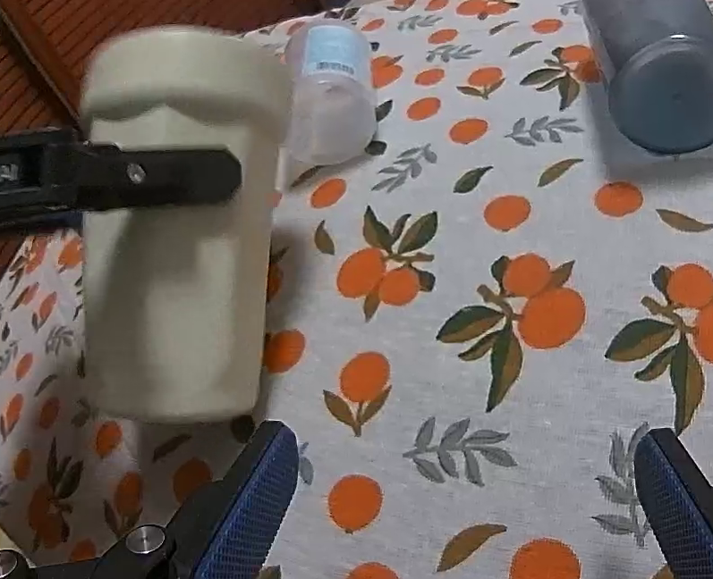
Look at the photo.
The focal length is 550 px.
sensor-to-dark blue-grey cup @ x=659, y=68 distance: 18 cm
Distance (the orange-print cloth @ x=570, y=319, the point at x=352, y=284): 10 cm
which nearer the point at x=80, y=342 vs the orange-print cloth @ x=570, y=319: the orange-print cloth @ x=570, y=319
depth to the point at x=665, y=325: 17 cm
